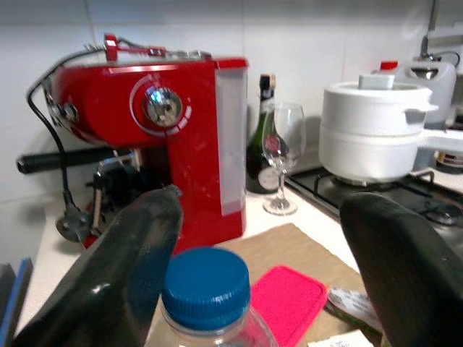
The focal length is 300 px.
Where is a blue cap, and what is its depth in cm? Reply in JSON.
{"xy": [206, 292], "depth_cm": 8.5}
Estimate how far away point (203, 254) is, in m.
0.101
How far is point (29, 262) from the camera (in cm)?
54.7
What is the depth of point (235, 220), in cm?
46.5
